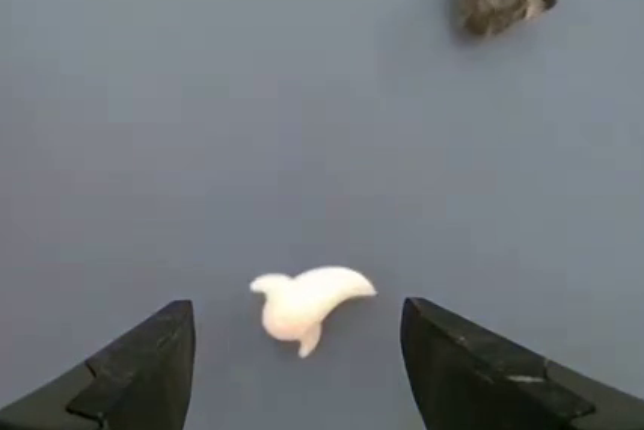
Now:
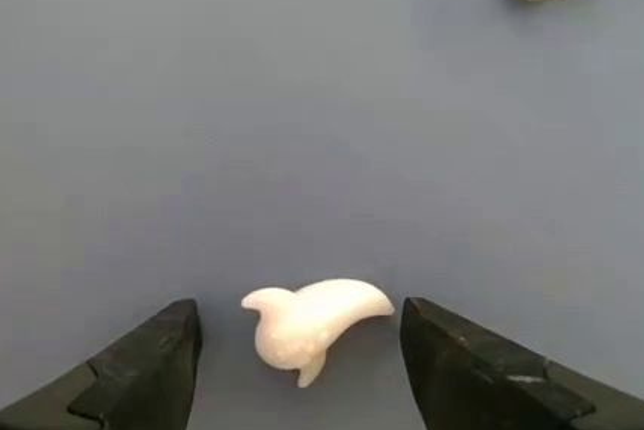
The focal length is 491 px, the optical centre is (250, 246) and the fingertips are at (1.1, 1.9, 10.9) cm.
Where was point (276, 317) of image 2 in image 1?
[278, 298]
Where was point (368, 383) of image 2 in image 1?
[356, 353]
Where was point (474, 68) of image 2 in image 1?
[432, 92]
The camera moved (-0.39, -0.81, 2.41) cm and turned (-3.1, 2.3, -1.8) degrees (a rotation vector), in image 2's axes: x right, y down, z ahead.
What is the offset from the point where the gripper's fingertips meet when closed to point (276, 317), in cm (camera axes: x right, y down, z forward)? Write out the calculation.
Same point in image 1: (278, 298)
Lens distortion: small
Without the rotation = (278, 298) rotated by (3.1, -2.3, 1.8) degrees = (257, 272)
Parallax in y = 272 - 317 = -45 px
Pixels from centre = 272 - 246 = 26 px
Depth = (focal length · move down - pixels from centre · move ahead) / parallax = (491 · (-0.81) - 26 · 2.41) / (-45) = (-397.71 - 62.66) / (-45) = -460.37 / (-45) = 10.2 cm
Right of the camera = (x - centre x) · depth / focal length = (276 - 250) · 10.2 / 491 = 0.5 cm
Down from the camera = (y - centre y) · depth / focal length = (317 - 246) · 10.2 / 491 = 1.5 cm
Offset = (right, down, depth) - fingertips = (0.5, 1.5, 10.2) - (1.1, 1.9, 10.9) = (-0.6, -0.4, -0.7) cm
If I closed now, would that point be between the fingertips? yes
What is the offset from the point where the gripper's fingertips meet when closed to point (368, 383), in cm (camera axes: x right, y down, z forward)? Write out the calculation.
Same point in image 1: (356, 353)
Lens distortion: small
Without the rotation = (356, 353) rotated by (3.1, -2.3, 1.8) degrees = (332, 328)
Parallax in y = 328 - 383 = -55 px
Pixels from centre = 328 - 246 = 82 px
Depth = (focal length · move down - pixels from centre · move ahead) / parallax = (491 · (-0.81) - 82 · 2.41) / (-55) = (-397.71 - 197.62) / (-55) = -595.33 / (-55) = 10.8 cm
Right of the camera = (x - centre x) · depth / focal length = (368 - 250) · 10.8 / 491 = 2.6 cm
Down from the camera = (y - centre y) · depth / focal length = (383 - 246) · 10.8 / 491 = 3.0 cm
Offset = (right, down, depth) - fingertips = (2.6, 3.0, 10.8) - (1.1, 1.9, 10.9) = (1.5, 1.1, -0.1) cm
If I closed now, would that point be between the fingertips? maybe
